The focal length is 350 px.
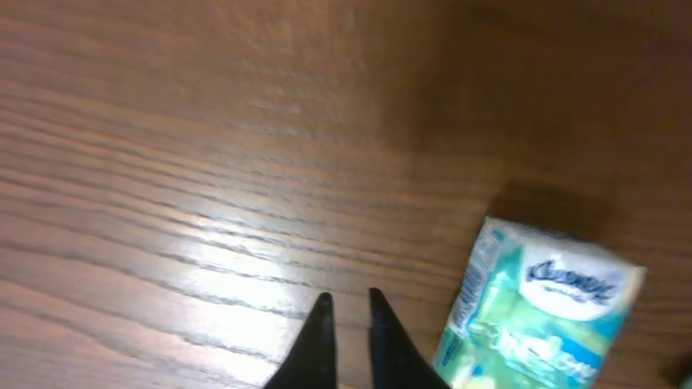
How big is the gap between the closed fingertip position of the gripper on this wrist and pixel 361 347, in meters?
0.088

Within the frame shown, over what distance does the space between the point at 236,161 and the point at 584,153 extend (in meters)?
0.146

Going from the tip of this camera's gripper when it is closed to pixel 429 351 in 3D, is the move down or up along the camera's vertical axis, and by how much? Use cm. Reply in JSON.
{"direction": "down", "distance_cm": 4.3}

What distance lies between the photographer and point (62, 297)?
0.560 ft

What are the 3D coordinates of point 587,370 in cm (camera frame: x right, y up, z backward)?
(8.5, -6.1, -12.0)

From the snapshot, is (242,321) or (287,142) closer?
(287,142)

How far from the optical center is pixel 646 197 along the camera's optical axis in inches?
5.83

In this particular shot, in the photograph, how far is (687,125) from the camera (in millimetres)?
140

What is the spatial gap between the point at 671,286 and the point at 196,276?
21.9 centimetres

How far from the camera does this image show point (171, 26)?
0.137m

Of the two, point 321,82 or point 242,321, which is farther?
point 242,321

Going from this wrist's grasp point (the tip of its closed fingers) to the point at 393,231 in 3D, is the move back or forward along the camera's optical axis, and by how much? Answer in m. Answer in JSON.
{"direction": "forward", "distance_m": 0.061}

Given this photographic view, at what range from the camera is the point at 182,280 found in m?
0.166

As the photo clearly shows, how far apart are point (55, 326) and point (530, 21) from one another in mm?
257

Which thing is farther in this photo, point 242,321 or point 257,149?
point 242,321

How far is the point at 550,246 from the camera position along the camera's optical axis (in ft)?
0.393

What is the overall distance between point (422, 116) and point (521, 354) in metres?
0.097

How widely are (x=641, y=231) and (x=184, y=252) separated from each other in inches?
8.06

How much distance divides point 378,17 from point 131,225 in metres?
0.140

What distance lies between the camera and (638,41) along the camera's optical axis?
0.436ft

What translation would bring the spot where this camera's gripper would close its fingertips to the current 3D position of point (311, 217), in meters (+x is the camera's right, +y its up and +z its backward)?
(-0.013, 0.024, -0.061)

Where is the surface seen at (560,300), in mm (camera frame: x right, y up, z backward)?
(74, -37, -118)

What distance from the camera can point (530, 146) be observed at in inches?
5.69

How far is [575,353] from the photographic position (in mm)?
120

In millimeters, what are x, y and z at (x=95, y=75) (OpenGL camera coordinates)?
(-102, 49, -143)
